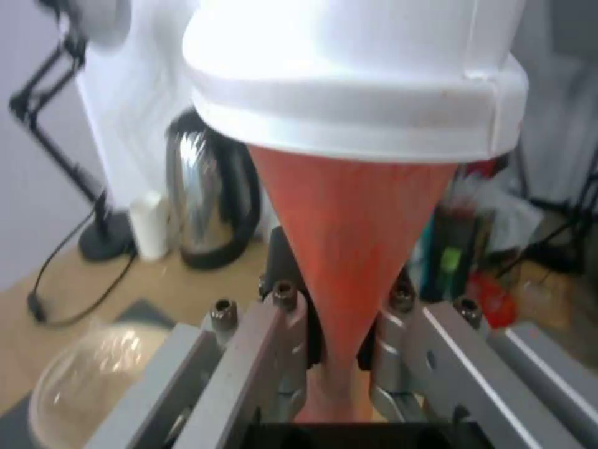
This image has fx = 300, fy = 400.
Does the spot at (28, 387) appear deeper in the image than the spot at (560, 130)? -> nope
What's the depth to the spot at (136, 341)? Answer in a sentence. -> I'd say 45.4 centimetres.
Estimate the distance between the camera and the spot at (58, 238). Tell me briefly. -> Approximately 100.7 centimetres.
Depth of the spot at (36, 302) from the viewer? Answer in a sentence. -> It's 57.2 centimetres away.
